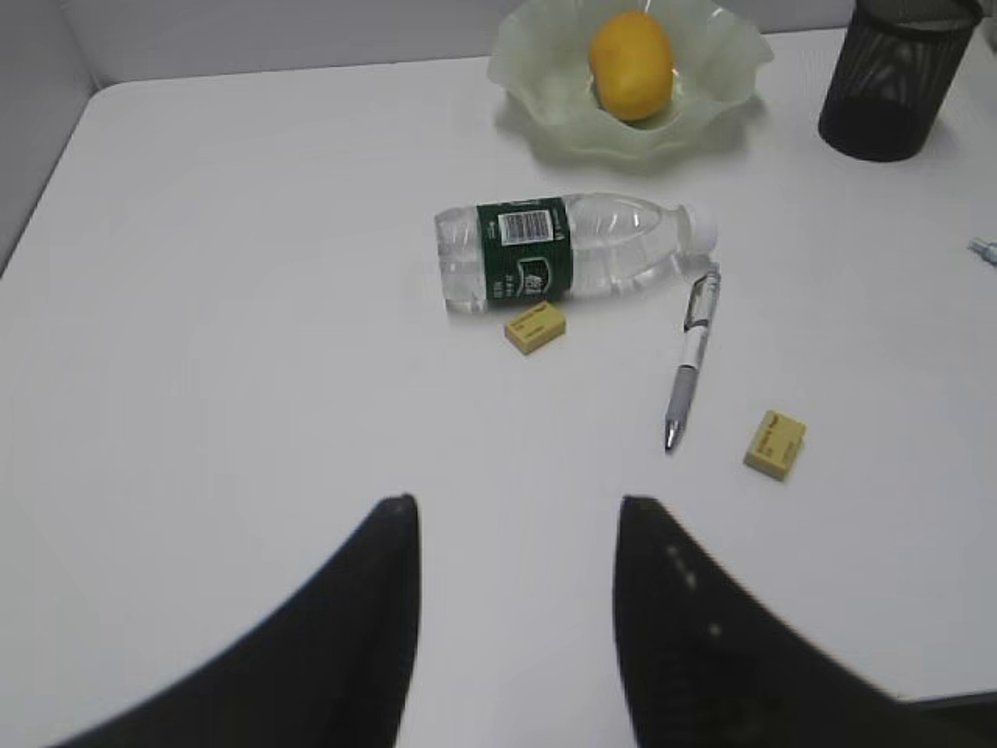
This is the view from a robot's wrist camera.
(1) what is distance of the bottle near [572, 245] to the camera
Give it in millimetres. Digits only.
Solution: 455
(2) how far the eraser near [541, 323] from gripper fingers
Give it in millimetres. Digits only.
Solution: 346
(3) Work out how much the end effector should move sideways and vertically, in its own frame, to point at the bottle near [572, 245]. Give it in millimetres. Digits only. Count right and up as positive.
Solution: [39, -32]
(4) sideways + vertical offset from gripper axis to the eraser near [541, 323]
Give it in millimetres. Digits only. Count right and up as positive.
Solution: [21, -77]
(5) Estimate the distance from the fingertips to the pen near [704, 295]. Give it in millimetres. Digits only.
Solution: 378
